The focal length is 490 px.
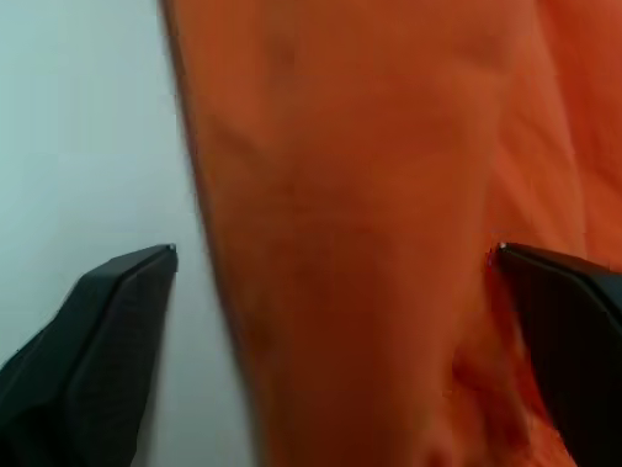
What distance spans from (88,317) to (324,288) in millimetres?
39

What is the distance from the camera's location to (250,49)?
3.65 inches

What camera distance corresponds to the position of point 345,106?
0.290 ft

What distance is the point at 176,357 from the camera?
0.096 meters

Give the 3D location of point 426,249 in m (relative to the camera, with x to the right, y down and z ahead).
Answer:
(0.021, 0.003, 0.089)

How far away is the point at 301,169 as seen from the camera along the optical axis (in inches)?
3.48

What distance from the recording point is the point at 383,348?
0.282 ft

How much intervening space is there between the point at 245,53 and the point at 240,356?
0.060 metres

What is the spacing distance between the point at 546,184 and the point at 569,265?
0.104 feet

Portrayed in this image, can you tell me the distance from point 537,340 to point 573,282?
0.014 metres

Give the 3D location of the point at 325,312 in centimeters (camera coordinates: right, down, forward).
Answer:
(0.3, 1.4, 8.7)

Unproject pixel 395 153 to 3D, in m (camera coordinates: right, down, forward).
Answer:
(0.015, -0.015, 0.088)

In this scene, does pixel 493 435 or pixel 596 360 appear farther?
pixel 493 435

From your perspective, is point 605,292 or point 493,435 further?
point 493,435

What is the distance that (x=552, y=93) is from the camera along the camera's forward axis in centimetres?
11.4

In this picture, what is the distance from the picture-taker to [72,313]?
0.069m

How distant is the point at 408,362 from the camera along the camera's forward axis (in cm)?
8.7

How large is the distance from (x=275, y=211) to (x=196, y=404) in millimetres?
43

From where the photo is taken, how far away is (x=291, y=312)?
3.53 inches
